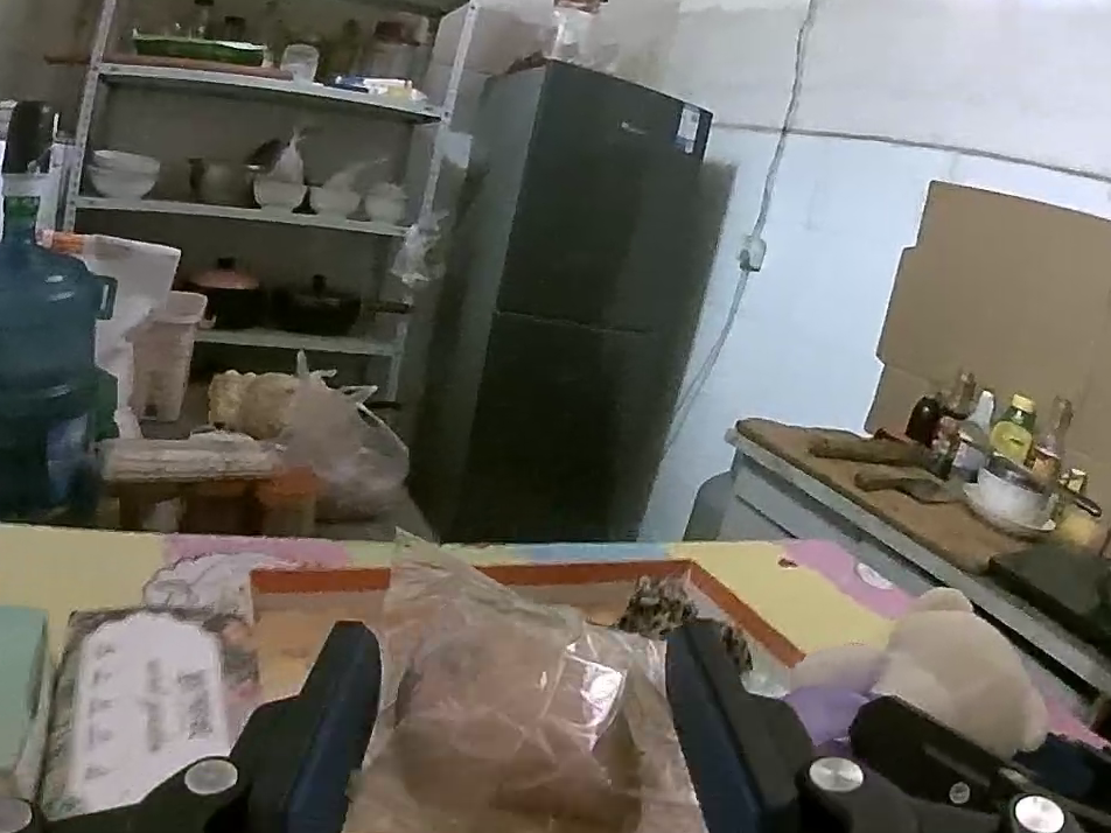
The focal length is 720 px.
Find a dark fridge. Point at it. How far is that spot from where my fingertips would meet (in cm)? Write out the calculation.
Where the fingertips would meet: pixel (525, 638), depth ~ 13.1 cm
Dark fridge: pixel (581, 244), depth ~ 196.7 cm
Ahead = object depth - fingertip depth = 196.7 - 13.1 = 183.6 cm
Right of the fingertips ~ 15.5 cm
Down from the fingertips ~ -62.0 cm
Distance = sqrt(ahead**2 + right**2 + down**2) = sqrt(183.6**2 + 15.5**2 + (-62.0)**2) = 194.4 cm
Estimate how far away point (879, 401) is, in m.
1.64
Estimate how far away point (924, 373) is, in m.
1.51
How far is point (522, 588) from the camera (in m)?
0.43
